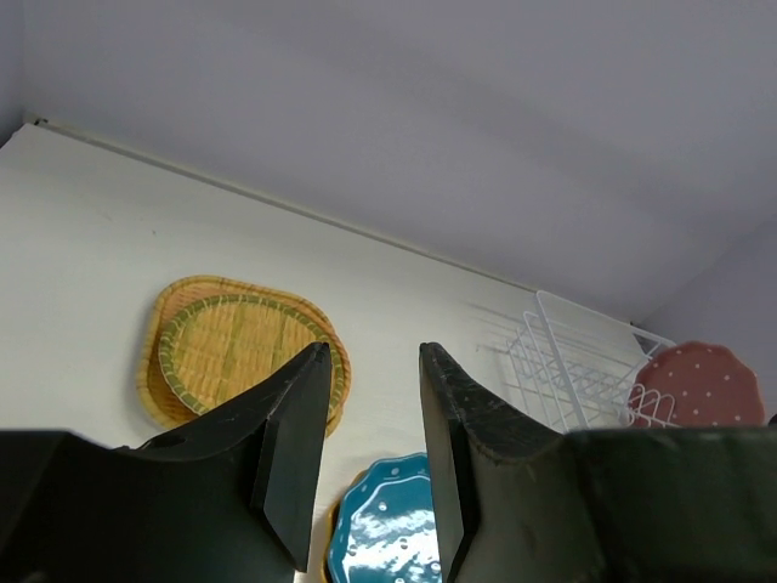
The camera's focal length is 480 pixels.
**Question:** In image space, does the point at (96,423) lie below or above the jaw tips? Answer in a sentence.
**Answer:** In the picture, the point at (96,423) is below the jaw tips.

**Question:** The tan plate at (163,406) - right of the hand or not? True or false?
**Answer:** false

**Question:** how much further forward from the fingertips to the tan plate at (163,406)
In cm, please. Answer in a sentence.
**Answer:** The approach-axis offset between the TCP and the tan plate at (163,406) is 9.9 cm.

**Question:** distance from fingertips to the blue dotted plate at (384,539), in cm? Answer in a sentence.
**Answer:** The distance from the fingertips to the blue dotted plate at (384,539) is 31.8 cm.

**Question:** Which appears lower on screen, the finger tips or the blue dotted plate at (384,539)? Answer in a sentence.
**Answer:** The blue dotted plate at (384,539) is lower in the image.

